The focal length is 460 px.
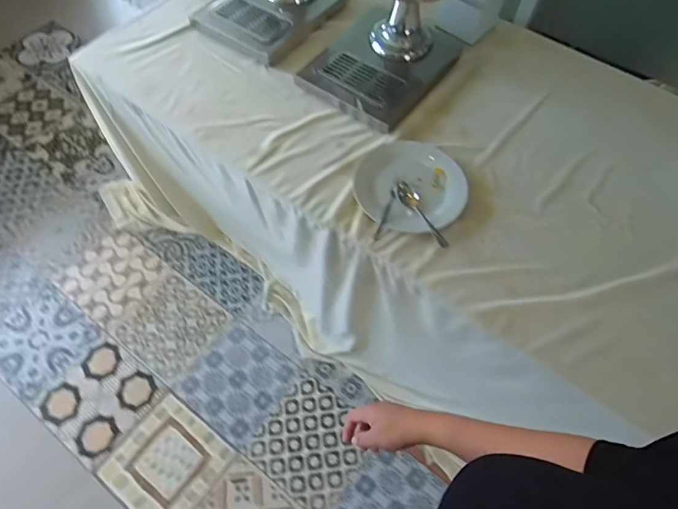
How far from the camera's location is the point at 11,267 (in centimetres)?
163.4

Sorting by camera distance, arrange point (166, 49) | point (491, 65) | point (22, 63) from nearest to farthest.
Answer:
1. point (166, 49)
2. point (491, 65)
3. point (22, 63)

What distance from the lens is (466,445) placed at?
53.3cm

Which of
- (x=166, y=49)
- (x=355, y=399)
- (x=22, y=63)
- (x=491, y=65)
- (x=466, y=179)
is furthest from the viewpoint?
(x=22, y=63)

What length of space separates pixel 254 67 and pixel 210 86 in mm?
117

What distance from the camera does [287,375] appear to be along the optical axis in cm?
148.7

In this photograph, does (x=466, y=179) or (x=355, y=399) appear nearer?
(x=466, y=179)

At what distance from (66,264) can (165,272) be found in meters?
0.36

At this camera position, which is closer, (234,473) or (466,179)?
(466,179)

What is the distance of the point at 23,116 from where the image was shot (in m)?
2.02

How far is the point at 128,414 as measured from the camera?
1.41 metres

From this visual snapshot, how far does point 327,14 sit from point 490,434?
116.4cm

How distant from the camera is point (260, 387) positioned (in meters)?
1.46

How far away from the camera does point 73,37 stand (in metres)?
2.32

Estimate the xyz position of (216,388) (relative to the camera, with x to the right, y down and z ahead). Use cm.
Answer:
(-38.9, 42.3, 145.7)

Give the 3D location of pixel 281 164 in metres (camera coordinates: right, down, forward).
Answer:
(-0.125, -0.195, 1.003)

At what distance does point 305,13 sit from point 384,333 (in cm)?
92.2

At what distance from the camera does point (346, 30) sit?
1177 mm

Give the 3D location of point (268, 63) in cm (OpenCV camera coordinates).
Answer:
(-17.2, -46.5, 112.4)

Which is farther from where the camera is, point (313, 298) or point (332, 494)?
point (313, 298)

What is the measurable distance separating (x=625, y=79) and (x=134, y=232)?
1621 mm

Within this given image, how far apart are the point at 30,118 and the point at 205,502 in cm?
176.9

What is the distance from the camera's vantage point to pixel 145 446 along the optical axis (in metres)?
1.37
